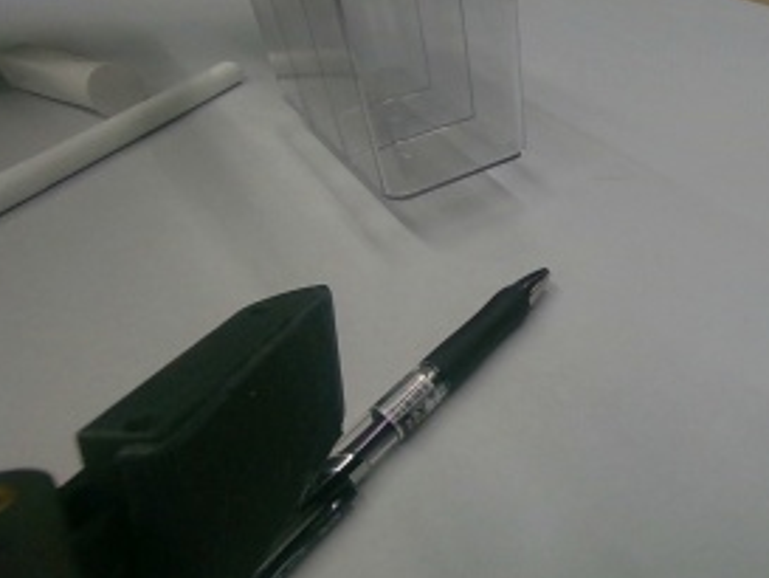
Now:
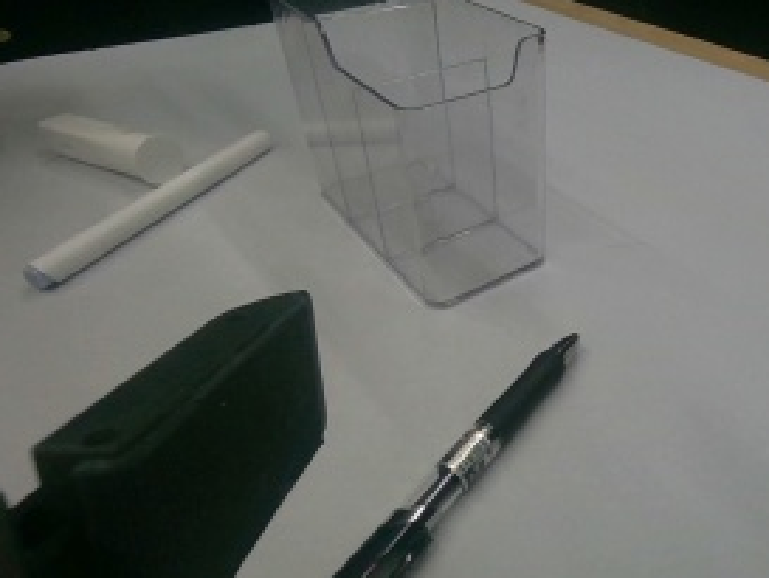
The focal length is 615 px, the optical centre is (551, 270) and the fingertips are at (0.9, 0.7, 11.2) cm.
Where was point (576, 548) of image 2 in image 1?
[522, 506]
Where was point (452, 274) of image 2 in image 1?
[415, 169]
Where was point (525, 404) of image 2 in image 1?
[480, 345]
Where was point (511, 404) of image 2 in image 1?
[463, 344]
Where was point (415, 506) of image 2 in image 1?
[342, 454]
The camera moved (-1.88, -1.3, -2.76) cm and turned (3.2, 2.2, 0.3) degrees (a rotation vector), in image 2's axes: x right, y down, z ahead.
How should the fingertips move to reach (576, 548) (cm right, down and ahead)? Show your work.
In image 1: (522, 506)
Lens distortion: small
Without the rotation = (522, 506) rotated by (-3.2, -2.2, -0.3) degrees = (499, 547)
Shift in x = 499 - 576 = -77 px
Pixels from centre = 499 - 551 = -52 px
Depth = (focal length · move right - pixels from centre · move ahead) / shift = (615 · (-1.88) - (-52) · (-2.76)) / (-77) = (-1156.2 - 143.52) / (-77) = -1299.72 / (-77) = 16.9 cm
Right of the camera = (x - centre x) · depth / focal length = (576 - 551) · 16.9 / 615 = 0.7 cm
Down from the camera = (y - centre y) · depth / focal length = (548 - 270) · 16.9 / 615 = 7.6 cm
From the fingertips = (right, down, depth) - fingertips = (0.7, 7.6, 16.9) - (0.9, 0.7, 11.2) = (-0.2, 6.9, 5.7) cm
Is that point where the fingertips would close? no
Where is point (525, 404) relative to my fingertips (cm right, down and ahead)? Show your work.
In image 1: (480, 345)
Lens distortion: small
Without the rotation = (480, 345) rotated by (-3.2, -2.2, -0.3) degrees = (456, 381)
Shift in x = 456 - 525 = -69 px
Pixels from centre = 456 - 551 = -95 px
Depth = (focal length · move right - pixels from centre · move ahead) / shift = (615 · (-1.88) - (-95) · (-2.76)) / (-69) = (-1156.2 - 262.2) / (-69) = -1418.4 / (-69) = 20.6 cm
Right of the camera = (x - centre x) · depth / focal length = (525 - 551) · 20.6 / 615 = -0.9 cm
Down from the camera = (y - centre y) · depth / focal length = (404 - 270) · 20.6 / 615 = 4.5 cm
From the fingertips = (right, down, depth) - fingertips = (-0.9, 4.5, 20.6) - (0.9, 0.7, 11.2) = (-1.8, 3.8, 9.4) cm
Is that point where the fingertips would close? no
